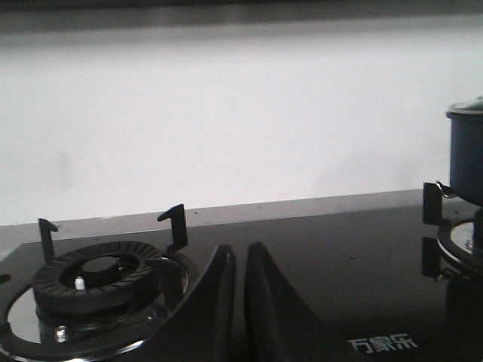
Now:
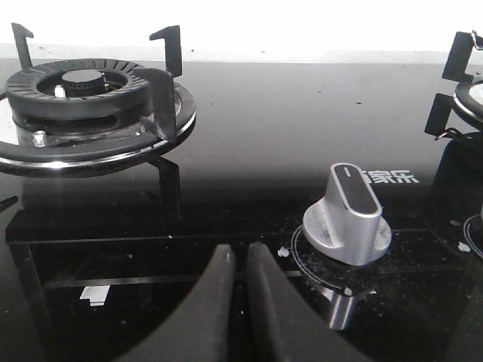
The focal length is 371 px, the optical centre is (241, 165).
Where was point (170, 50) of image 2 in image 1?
[176, 227]
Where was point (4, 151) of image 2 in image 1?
[28, 352]
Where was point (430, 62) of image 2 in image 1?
[411, 204]
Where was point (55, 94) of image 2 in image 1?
[76, 286]
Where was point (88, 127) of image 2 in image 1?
[105, 316]
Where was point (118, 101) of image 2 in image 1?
[132, 288]
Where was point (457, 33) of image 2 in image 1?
[425, 184]
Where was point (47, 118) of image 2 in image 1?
[69, 312]
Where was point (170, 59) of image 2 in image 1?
[177, 235]
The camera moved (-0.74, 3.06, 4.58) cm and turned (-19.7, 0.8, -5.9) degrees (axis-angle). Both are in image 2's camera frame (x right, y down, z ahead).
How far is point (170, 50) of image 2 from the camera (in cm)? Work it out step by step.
In image 1: (176, 227)
Lens distortion: small
Corrected for the turn = (176, 227) rotated by (19.7, -0.8, 5.9) degrees = (171, 91)
Parallax in y = 91 - 50 = 41 px
Pixels from centre = 91 - 165 = -74 px
Depth = (focal length * move down - pixels from centre * move ahead) / parallax = (371 * 3.06 - (-74) * 4.58) / 41 = (1135.26 - (-338.92)) / 41 = 1474.18 / 41 = 36.0 cm
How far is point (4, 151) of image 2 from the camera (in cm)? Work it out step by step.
In image 1: (28, 352)
Lens distortion: small
Corrected for the turn = (28, 352) rotated by (19.7, -0.8, 5.9) degrees = (31, 192)
Parallax in y = 192 - 151 = 41 px
Pixels from centre = 192 - 165 = 27 px
Depth = (focal length * move down - pixels from centre * move ahead) / parallax = (371 * 3.06 - 27 * 4.58) / 41 = (1135.26 - 123.66) / 41 = 1011.6 / 41 = 24.7 cm
